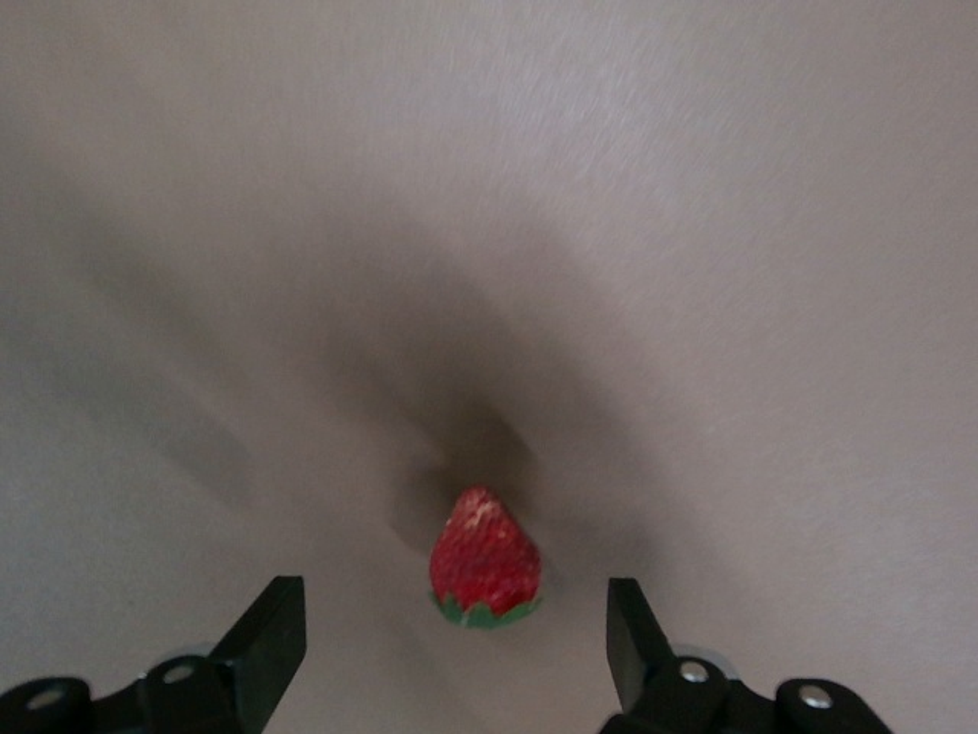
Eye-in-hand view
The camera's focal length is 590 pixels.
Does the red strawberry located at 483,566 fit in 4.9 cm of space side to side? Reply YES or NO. YES
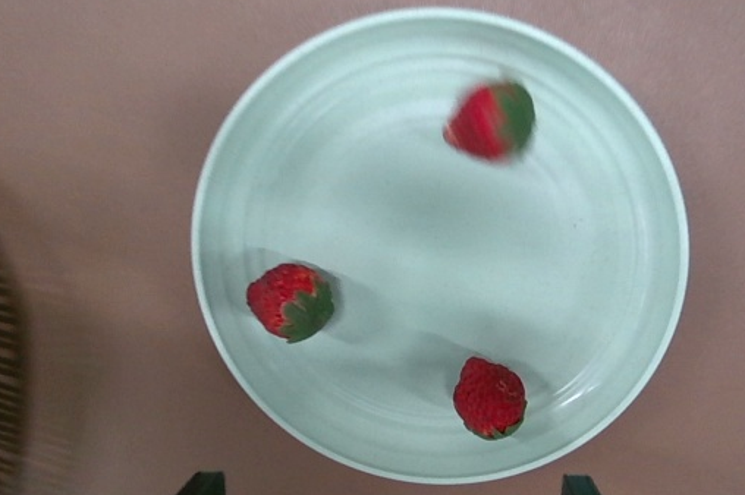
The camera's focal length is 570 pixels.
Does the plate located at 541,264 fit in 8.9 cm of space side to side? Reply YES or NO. NO
